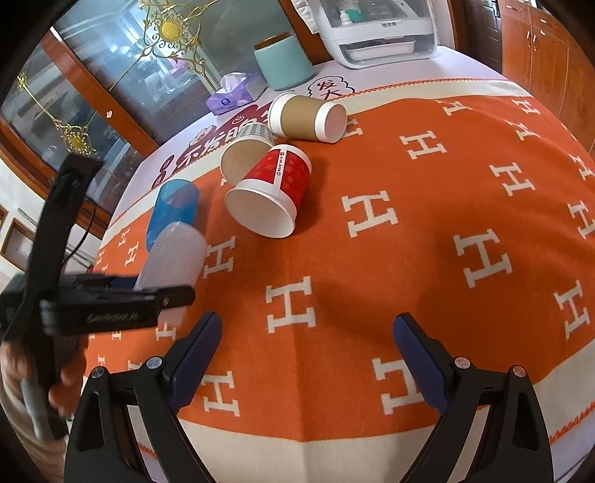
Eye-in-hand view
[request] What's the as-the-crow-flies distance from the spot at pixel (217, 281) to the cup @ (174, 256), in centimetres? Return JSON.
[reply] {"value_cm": 7.1}
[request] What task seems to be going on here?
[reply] Picking up or sorting cups
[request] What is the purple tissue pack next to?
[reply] It is next to a teal canister with a brown lid.
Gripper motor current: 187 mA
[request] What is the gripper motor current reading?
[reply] 187 mA
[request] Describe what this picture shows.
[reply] A wide-angle view past dark gripper jaws shows several paper and plastic cups lying on a table with an orange cloth patterned with white H shapes, while a hand holds another gripper at the left.
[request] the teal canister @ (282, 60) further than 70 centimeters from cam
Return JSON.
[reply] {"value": false}
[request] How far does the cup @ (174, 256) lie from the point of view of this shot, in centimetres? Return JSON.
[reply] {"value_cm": 18.4}
